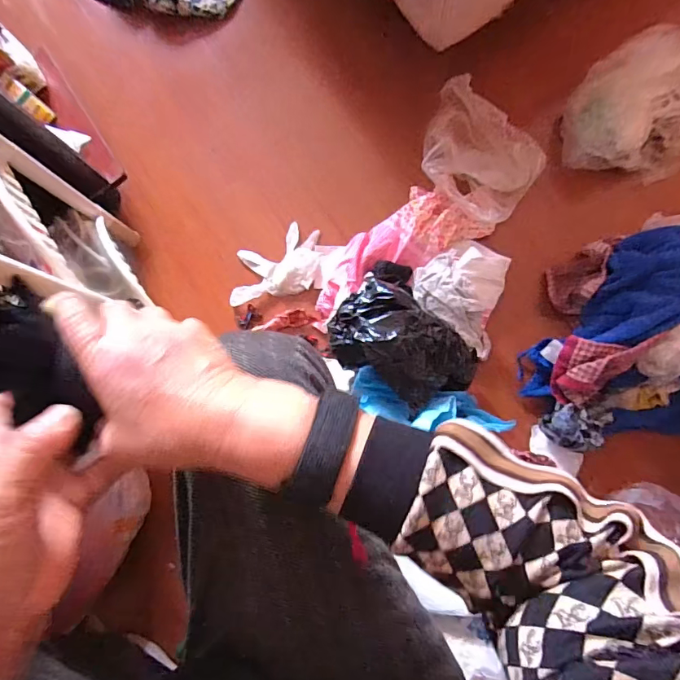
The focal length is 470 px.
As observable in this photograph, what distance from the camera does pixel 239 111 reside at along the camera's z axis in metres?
0.839

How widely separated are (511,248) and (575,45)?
3.229ft

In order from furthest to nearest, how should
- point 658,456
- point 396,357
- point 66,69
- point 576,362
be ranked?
point 66,69 → point 658,456 → point 576,362 → point 396,357

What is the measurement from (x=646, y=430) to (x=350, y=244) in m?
0.532

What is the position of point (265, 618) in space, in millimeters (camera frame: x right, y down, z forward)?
(-55, 207, 326)

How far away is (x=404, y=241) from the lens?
765mm

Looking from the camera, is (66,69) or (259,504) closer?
(259,504)

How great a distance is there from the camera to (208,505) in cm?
35.7

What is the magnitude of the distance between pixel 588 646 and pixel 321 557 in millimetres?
192

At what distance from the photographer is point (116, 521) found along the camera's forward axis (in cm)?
65.0

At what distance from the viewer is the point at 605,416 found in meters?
0.687

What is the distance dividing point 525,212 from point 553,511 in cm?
70.4

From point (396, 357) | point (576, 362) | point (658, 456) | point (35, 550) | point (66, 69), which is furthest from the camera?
point (66, 69)

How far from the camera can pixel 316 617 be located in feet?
1.068

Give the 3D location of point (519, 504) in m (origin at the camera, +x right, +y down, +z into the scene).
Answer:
(0.090, 0.084, 0.234)

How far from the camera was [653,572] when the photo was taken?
0.208 metres

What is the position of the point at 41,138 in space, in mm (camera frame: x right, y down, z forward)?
(-394, -261, 617)

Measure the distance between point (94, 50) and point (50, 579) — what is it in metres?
0.920

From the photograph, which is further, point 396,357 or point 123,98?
point 123,98

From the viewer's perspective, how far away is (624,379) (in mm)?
680

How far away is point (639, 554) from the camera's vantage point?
8.42 inches

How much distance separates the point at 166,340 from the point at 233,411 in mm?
63
